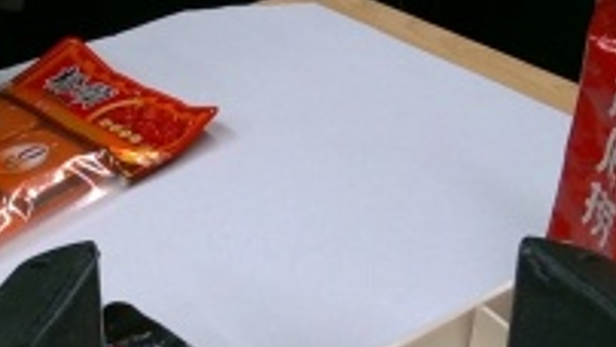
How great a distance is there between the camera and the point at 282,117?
485mm

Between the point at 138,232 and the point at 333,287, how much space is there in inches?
4.75

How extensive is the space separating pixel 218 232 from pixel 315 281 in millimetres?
69

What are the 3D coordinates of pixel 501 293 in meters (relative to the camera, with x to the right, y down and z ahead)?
(0.076, 0.048, 0.265)

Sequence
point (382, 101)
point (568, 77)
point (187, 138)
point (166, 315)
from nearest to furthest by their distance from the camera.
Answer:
point (166, 315) → point (187, 138) → point (382, 101) → point (568, 77)

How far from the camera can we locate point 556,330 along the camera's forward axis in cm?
8.8

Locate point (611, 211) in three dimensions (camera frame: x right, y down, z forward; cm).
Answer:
(9.5, 1.3, 21.7)

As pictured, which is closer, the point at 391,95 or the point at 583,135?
the point at 583,135

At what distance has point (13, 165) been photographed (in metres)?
0.405

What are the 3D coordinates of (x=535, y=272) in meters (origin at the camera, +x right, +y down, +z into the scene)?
(0.031, 0.014, 0.094)

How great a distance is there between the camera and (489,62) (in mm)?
575

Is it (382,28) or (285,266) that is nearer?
(285,266)

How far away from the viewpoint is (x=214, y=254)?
364 mm

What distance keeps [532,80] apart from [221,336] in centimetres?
35.6

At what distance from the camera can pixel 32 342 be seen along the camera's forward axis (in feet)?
0.222

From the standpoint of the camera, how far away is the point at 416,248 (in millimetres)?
367

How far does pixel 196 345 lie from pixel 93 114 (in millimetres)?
234

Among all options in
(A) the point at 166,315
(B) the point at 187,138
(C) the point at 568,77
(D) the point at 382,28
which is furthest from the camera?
(C) the point at 568,77

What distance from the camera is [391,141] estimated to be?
45.6cm

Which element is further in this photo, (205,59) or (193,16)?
(193,16)

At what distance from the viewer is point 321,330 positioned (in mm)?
317

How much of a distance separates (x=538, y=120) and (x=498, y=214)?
0.115 m

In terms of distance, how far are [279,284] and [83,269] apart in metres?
0.262
